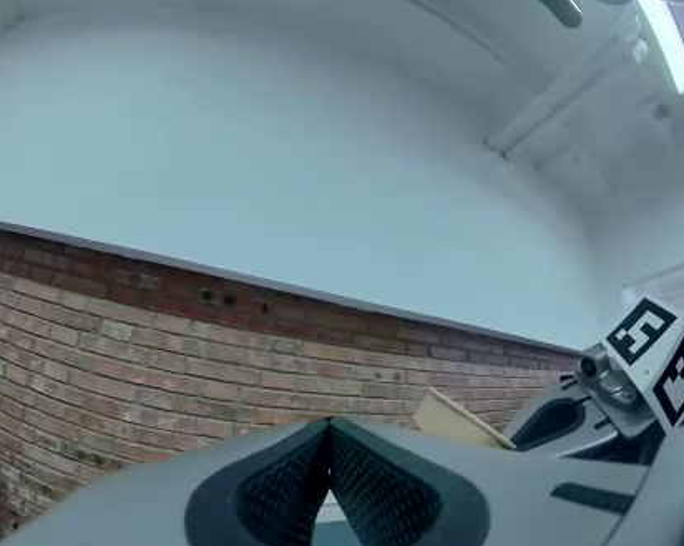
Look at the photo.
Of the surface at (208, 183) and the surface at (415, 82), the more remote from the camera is the surface at (415, 82).
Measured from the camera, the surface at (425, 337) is 105 centimetres away.
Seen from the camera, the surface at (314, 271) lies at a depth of 79 centimetres.
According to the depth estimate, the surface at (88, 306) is 58 centimetres from the camera.
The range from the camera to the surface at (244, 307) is 79 centimetres.
